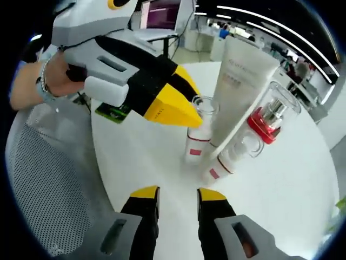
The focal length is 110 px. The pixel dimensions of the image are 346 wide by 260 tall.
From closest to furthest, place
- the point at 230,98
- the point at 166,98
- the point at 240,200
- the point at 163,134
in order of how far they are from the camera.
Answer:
the point at 166,98, the point at 230,98, the point at 240,200, the point at 163,134

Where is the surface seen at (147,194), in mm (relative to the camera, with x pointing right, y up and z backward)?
(-27, -51, -86)

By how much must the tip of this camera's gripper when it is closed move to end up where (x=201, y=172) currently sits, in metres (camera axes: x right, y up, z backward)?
(0.026, -0.010, -0.061)

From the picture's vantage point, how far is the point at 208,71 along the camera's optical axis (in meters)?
0.418

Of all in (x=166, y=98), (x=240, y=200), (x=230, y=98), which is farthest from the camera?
(x=240, y=200)

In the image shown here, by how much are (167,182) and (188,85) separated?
0.146 m

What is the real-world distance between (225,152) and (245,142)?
2.6 centimetres

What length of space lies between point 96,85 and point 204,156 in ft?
0.643

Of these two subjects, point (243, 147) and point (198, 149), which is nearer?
point (243, 147)

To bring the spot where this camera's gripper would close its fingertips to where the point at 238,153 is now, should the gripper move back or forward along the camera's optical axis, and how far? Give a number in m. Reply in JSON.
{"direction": "back", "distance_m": 0.034}

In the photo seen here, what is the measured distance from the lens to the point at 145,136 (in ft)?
0.722

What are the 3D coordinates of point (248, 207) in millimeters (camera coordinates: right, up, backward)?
(127, -133, -153)

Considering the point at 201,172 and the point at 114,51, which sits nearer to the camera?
the point at 114,51

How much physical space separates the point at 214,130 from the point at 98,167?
0.217m

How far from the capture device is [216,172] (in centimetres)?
13.0

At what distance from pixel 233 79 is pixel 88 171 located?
0.277 meters

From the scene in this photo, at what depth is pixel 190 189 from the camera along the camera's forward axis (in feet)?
0.563

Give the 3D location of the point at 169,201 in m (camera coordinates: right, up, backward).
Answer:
(-0.017, -0.103, -0.158)

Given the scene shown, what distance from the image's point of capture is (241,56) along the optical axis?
0.080 meters

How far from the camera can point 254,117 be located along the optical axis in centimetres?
9.5

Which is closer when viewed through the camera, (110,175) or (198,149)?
(198,149)

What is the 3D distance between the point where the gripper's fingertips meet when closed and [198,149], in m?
0.041

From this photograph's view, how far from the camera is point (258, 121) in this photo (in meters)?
0.091

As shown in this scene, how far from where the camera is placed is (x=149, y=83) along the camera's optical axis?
0.068 m

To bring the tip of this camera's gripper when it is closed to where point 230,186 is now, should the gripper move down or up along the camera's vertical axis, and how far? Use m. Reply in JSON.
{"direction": "down", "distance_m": 0.035}

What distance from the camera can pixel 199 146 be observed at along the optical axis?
0.127 meters

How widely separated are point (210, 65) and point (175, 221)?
60.0 centimetres
